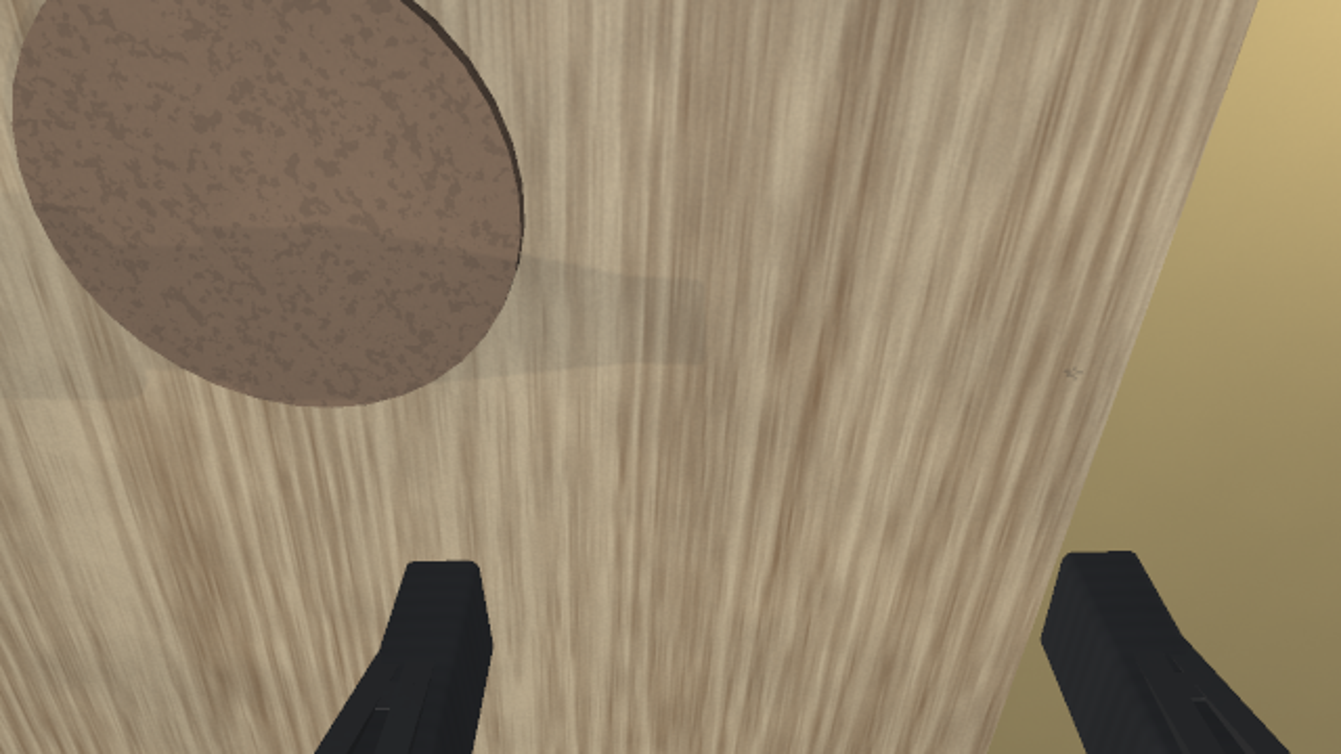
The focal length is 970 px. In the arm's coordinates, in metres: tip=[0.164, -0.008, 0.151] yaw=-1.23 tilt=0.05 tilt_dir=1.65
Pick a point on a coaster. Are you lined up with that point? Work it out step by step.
Coaster: at (273, 187)
Going straight down, the gripper lands at: (755, 335)
Gap right in the picture ≈ -0.082 m
Gap up in the picture ≈ 0.031 m
Picture right, in the arm's axes = (cos(yaw), sin(yaw)) = (cos(-1.23), sin(-1.23)) = (0.334, -0.942)
Picture up, in the arm's axes = (-sin(yaw), cos(yaw)) = (0.942, 0.334)
Move = gap right · picture right + gap up · picture up = -0.082 · (0.334, -0.942) + 0.031 · (0.942, 0.334) = (0.002, 0.088) m
New position = tip + move = (0.164, -0.008) + (0.002, 0.088) = (0.166, 0.080) m
Length of the move = √(0.002² + 0.088²) = 0.088 m
Lined up (within 0.02 m)? 0.088 ≥ 0.02, so no
